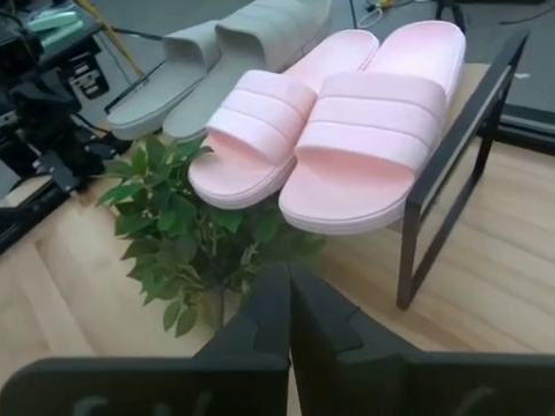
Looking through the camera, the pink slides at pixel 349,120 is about 28.3 cm away.
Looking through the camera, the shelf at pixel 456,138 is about 27.1 cm away.
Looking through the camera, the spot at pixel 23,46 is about 45.3 cm away.
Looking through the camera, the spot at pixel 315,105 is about 30.8 cm away.
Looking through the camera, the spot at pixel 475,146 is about 48.9 cm away.
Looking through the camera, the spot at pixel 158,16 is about 366.4 cm away.
